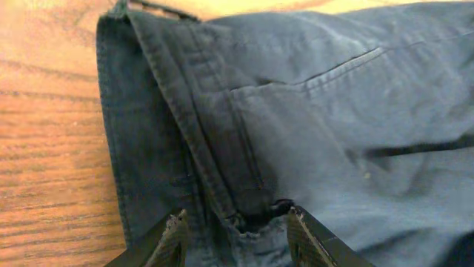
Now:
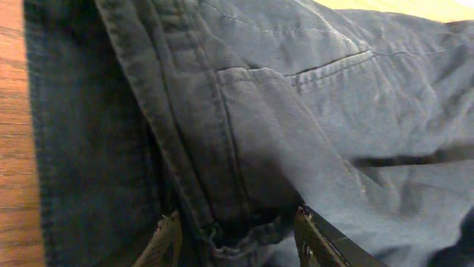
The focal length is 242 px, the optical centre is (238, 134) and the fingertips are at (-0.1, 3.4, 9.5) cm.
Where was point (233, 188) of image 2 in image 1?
[252, 182]
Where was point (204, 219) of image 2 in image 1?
[227, 211]
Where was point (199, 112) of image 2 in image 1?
[220, 120]
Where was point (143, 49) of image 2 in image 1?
[175, 77]
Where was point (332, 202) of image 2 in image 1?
[334, 188]
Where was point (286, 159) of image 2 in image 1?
[292, 155]
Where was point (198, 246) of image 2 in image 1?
[227, 232]
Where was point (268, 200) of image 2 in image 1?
[281, 191]
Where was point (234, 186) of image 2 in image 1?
[252, 180]
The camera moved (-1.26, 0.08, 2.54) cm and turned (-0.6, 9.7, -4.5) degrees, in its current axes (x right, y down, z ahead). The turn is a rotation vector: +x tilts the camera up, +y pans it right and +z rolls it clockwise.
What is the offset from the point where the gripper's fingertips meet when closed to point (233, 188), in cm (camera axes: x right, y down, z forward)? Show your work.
Match in image 1: (252, 182)
Lens distortion: small
Without the rotation = (252, 182) rotated by (0.6, -9.7, 4.5) degrees = (207, 179)
Disparity in x = 207 - 233 = -26 px
Pixels from centre = 207 - 238 = -31 px
Depth = (focal length * move right - pixels from centre * move ahead) / disparity = (242 * (-1.26) - (-31) * 2.54) / (-26) = (-304.92 - (-78.74)) / (-26) = -226.18 / (-26) = 8.7 cm
Right of the camera = (x - centre x) * depth / focal length = (233 - 238) * 8.7 / 242 = -0.2 cm
Down from the camera = (y - centre y) * depth / focal length = (188 - 134) * 8.7 / 242 = 1.9 cm
Offset = (right, down, depth) - fingertips = (-0.2, 1.9, 8.7) - (-0.1, 3.4, 9.5) = (-0.1, -1.5, -0.8) cm
Between the fingers? maybe
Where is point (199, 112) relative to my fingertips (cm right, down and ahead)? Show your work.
Match in image 1: (220, 120)
Lens distortion: small
Without the rotation = (220, 120) rotated by (0.6, -9.7, 4.5) degrees = (179, 114)
Disparity in x = 179 - 199 = -20 px
Pixels from centre = 179 - 238 = -59 px
Depth = (focal length * move right - pixels from centre * move ahead) / disparity = (242 * (-1.26) - (-59) * 2.54) / (-20) = (-304.92 - (-149.86)) / (-20) = -155.06 / (-20) = 7.8 cm
Right of the camera = (x - centre x) * depth / focal length = (199 - 238) * 7.8 / 242 = -1.3 cm
Down from the camera = (y - centre y) * depth / focal length = (112 - 134) * 7.8 / 242 = -0.7 cm
Offset = (right, down, depth) - fingertips = (-1.3, -0.7, 7.8) - (-0.1, 3.4, 9.5) = (-1.2, -4.1, -1.7) cm
Between the fingers? no
